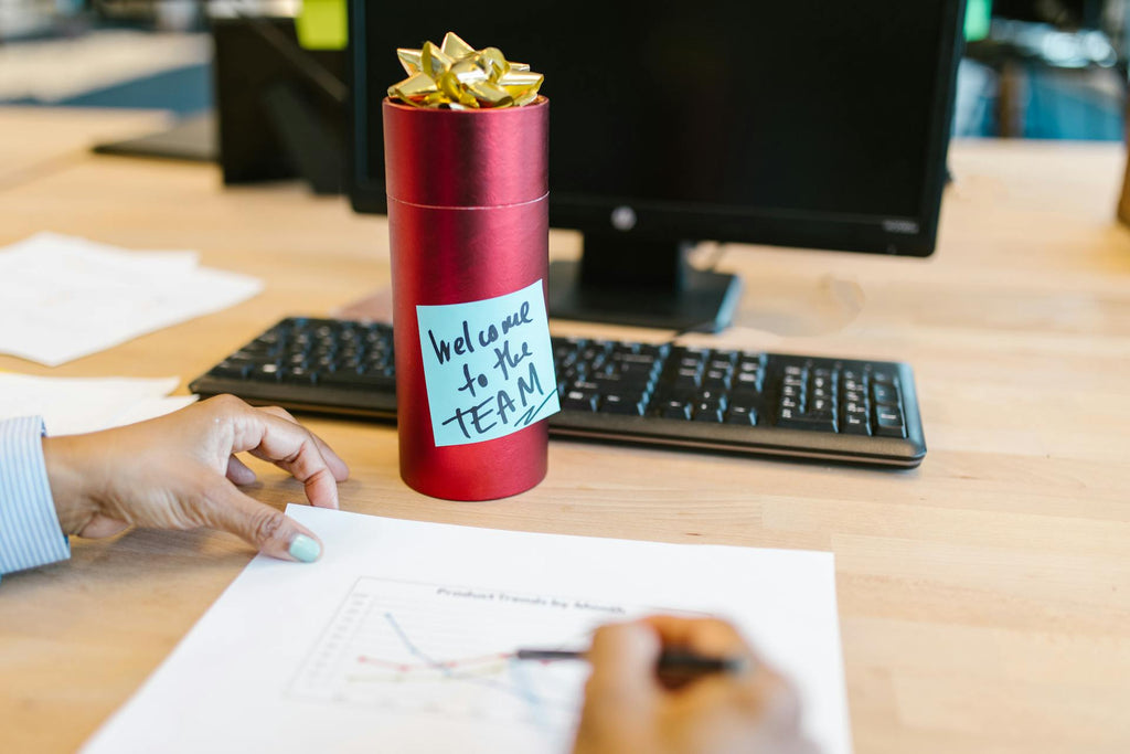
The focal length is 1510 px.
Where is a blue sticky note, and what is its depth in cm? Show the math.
Pixel: (487, 367)
Endpoints: (460, 444), (515, 290)
Apparent span = √((515 - 460)² + (444 - 290)²) = 164 px
Actual span ≈ 8.5 cm
Distance from the camera = focal length × actual span / apparent span = 1510 × 8.5 / 164 = 78.3 cm
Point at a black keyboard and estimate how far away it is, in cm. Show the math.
Pixel: (618, 391)
Endpoints: (194, 380), (918, 414)
Apparent span = √((918 - 194)² + (414 - 380)²) = 725 px
Actual span ≈ 44.3 cm
Distance from the camera = focal length × actual span / apparent span = 1510 × 44.3 / 725 = 92.3 cm
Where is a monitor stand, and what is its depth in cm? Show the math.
Pixel: (642, 286)
Endpoints: (550, 275), (737, 297)
Apparent span = √((737 - 550)² + (297 - 275)²) = 188 px
Actual span ≈ 14.5 cm
Distance from the camera = focal length × actual span / apparent span = 1510 × 14.5 / 188 = 116.5 cm
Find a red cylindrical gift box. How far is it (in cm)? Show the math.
Pixel: (458, 264)
Endpoints: (458, 498), (465, 110)
Apparent span = √((465 - 458)² + (498 - 110)²) = 388 px
Actual span ≈ 19.9 cm
Distance from the camera = focal length × actual span / apparent span = 1510 × 19.9 / 388 = 77.4 cm
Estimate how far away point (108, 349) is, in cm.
104.1
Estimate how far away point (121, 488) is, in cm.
75.9
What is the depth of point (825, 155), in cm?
104.6
